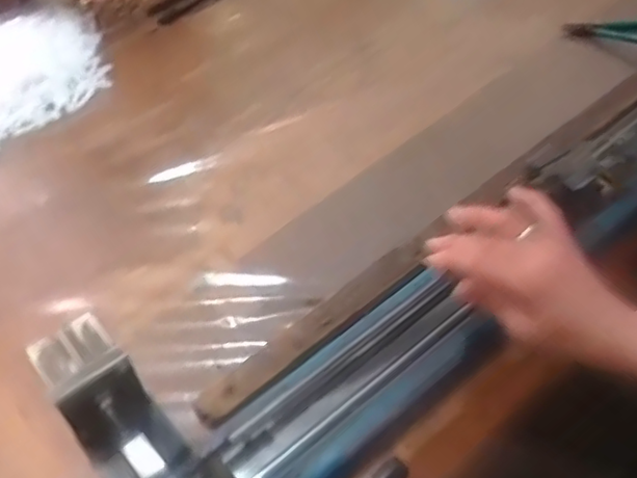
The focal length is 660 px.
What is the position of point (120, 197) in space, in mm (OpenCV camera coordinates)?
(-236, -48, 781)

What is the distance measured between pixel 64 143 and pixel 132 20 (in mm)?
269

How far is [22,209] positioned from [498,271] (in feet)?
1.798

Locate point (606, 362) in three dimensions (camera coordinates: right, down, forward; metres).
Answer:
(0.195, 0.084, 0.446)

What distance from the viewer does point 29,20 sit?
1012 mm

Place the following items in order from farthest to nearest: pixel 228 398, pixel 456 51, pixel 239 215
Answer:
pixel 456 51, pixel 239 215, pixel 228 398

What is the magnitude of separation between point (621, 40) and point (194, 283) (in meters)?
0.623

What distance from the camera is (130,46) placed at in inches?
37.75

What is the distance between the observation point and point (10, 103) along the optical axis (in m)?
0.868

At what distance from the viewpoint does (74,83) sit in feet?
2.951

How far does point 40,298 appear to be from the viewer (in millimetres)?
682

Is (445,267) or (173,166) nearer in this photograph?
(445,267)

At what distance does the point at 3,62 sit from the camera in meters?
0.926

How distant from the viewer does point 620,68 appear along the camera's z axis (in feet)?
2.935

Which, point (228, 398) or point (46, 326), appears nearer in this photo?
point (228, 398)

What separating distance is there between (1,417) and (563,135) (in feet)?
2.095

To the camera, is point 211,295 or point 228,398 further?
point 211,295

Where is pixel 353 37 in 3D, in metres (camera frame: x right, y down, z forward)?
(0.051, -0.293, 0.980)

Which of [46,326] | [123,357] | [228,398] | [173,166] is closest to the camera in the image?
[123,357]

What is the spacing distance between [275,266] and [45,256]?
0.942 feet

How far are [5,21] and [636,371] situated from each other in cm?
98.9

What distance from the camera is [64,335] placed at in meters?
0.442

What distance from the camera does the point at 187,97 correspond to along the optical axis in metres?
0.893
